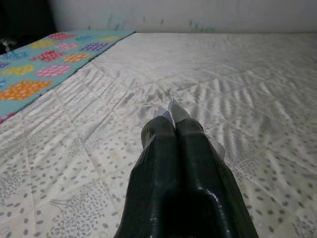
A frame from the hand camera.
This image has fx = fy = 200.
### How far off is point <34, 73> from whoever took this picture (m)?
0.76 metres

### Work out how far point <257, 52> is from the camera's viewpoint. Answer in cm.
86 centimetres

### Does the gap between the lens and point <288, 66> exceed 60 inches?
No

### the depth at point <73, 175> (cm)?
33 centimetres

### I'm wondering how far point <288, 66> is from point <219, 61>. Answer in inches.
10 inches

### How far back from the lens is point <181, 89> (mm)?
587 millimetres

